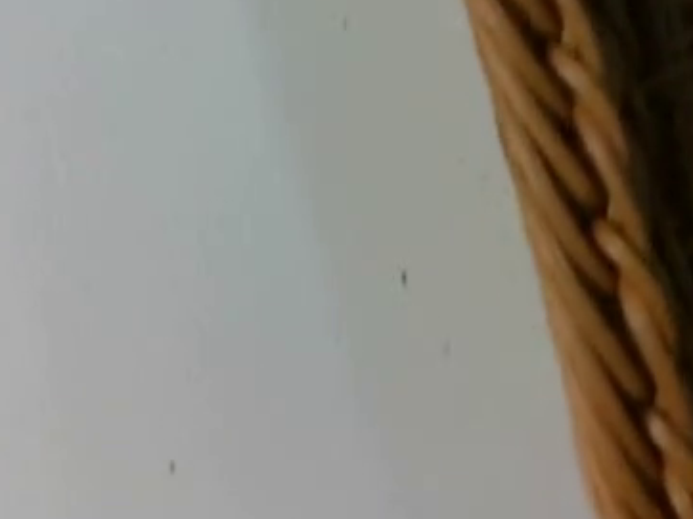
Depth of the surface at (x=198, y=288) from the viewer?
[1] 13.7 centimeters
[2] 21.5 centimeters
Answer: 2
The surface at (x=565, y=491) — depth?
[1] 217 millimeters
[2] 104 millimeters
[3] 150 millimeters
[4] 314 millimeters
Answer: 1
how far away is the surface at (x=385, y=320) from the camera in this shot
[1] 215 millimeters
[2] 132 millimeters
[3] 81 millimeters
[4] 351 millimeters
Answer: 1
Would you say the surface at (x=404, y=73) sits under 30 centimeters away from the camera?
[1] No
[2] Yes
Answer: 2
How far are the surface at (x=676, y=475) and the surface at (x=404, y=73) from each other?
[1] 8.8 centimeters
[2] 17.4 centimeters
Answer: 1
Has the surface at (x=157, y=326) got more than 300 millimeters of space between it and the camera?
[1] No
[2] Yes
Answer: 1
